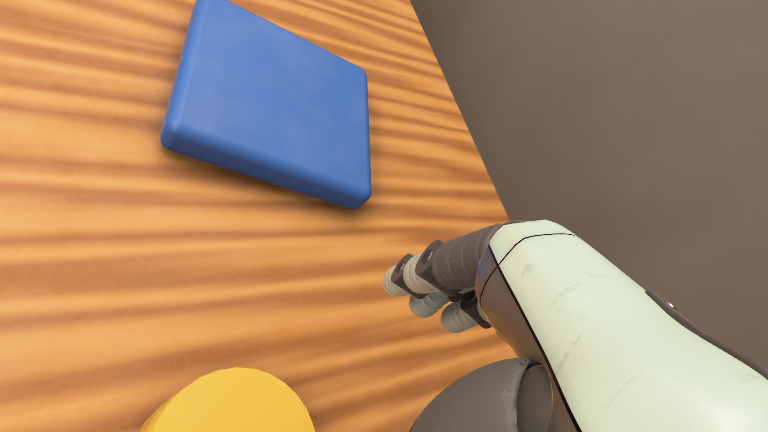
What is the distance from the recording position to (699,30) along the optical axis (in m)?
0.998

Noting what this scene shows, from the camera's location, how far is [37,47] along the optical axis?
37.3 centimetres

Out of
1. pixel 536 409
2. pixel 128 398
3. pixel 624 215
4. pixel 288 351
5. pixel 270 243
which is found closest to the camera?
pixel 536 409

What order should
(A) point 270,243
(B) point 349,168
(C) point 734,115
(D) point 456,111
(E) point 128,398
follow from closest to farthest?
1. (E) point 128,398
2. (A) point 270,243
3. (B) point 349,168
4. (D) point 456,111
5. (C) point 734,115

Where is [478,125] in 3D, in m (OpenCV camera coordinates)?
(0.277, -0.265, 1.430)

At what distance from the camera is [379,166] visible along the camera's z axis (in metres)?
0.540

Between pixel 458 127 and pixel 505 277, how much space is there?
57.8cm

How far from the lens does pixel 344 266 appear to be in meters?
0.447

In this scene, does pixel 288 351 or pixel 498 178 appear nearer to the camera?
pixel 288 351

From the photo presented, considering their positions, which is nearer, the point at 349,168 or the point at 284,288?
the point at 284,288

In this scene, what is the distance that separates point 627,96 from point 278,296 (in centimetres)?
101.7

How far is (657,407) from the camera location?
0.232 ft

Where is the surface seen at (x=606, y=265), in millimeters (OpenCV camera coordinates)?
(51, 11, 112)

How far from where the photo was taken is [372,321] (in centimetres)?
43.6

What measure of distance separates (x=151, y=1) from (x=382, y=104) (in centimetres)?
26.6

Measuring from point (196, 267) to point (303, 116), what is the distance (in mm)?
173

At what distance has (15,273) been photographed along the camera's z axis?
0.297m

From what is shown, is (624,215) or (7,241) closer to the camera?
(7,241)

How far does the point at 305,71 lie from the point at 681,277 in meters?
0.939

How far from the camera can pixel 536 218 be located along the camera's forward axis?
1.295 meters

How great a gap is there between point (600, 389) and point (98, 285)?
0.329 m

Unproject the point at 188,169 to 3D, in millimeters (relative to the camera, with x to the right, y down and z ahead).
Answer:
(-160, -38, 400)

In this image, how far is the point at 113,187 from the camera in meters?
0.357
